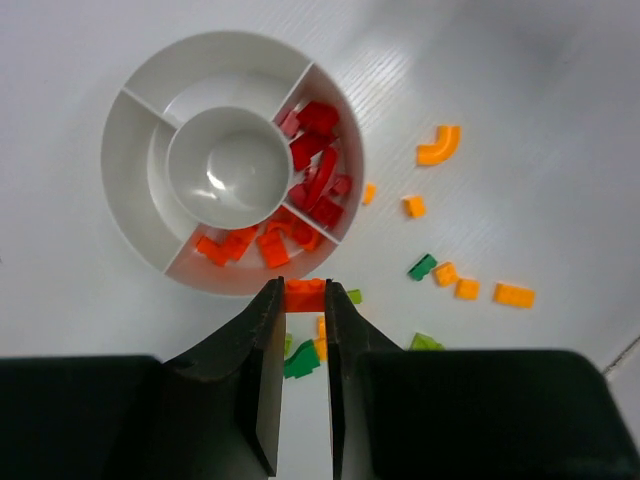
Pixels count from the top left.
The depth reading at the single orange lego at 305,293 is 14.5 cm.
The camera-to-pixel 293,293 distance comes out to 14.5 cm.
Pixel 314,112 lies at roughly 25.4 cm from the camera.
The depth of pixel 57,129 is 29.1 cm.
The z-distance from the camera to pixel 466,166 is 32.5 cm.
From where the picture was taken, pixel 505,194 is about 33.2 cm away.
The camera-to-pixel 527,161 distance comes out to 32.9 cm.
